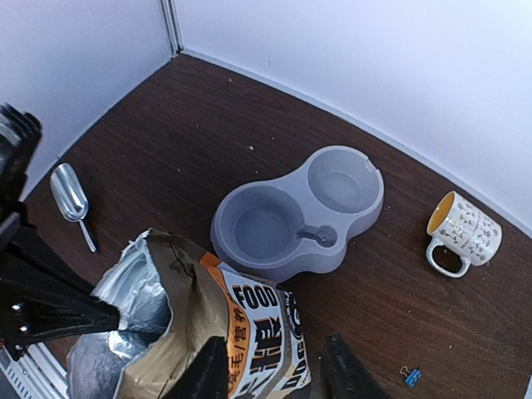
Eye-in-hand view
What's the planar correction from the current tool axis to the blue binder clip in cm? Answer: right by 21.8 / down by 30.1
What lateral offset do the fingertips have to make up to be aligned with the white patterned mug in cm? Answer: right by 30.0
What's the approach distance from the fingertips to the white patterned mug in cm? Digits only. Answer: 26.8
